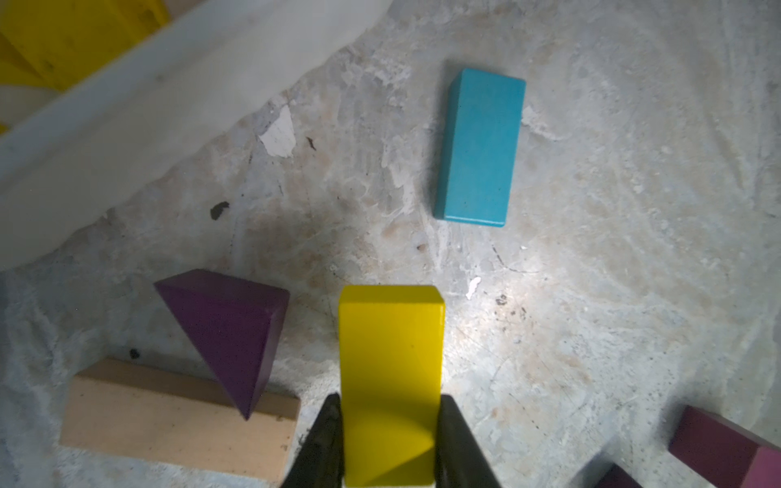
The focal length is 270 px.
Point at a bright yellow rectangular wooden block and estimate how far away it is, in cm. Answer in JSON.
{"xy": [391, 338], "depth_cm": 7.4}
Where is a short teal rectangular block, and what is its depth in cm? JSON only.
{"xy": [479, 148], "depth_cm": 11.7}
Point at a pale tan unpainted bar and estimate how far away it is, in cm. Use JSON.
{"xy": [169, 423], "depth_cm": 11.5}
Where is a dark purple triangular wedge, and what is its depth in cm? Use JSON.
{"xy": [228, 330], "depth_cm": 9.8}
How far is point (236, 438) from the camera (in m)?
0.119
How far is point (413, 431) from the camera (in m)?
0.080
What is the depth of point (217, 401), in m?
0.117
